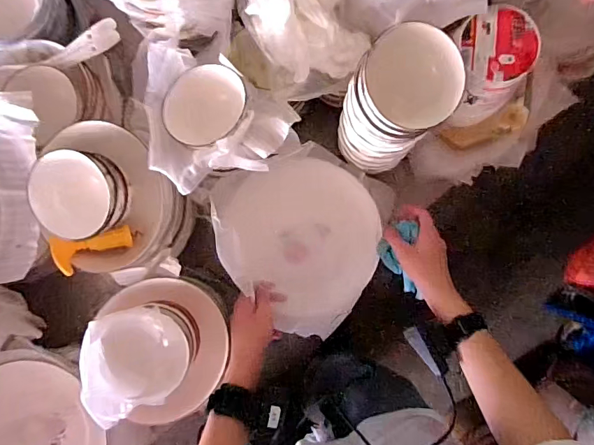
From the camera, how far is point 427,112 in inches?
19.62

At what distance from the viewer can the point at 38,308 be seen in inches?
28.28

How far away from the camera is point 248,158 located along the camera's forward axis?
560 millimetres

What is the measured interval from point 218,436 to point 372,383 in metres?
0.358

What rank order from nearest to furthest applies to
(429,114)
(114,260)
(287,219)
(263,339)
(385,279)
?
(429,114)
(263,339)
(114,260)
(287,219)
(385,279)

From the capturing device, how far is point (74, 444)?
67.6 centimetres

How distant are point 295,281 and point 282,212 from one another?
0.117 metres

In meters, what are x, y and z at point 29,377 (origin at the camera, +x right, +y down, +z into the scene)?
(-0.448, 0.261, 0.684)

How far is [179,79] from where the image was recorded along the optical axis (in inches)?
22.25

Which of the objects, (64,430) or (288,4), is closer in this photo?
(288,4)

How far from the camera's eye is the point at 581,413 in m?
0.992

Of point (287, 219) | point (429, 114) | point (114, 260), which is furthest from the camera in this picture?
point (287, 219)

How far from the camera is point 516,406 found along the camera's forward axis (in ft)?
1.527

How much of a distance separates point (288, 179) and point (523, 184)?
1245 millimetres

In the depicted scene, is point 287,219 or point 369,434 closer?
point 369,434

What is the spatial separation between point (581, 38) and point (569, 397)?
87.1 centimetres

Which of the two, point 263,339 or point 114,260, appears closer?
point 263,339

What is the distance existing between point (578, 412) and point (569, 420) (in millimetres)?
31

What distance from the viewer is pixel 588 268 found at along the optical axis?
144.0 cm

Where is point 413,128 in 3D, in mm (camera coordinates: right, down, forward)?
(140, -112, 509)

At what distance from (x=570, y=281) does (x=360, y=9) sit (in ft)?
4.474

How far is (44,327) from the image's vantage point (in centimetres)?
69.7

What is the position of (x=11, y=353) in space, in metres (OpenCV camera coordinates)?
(-0.453, 0.209, 0.650)
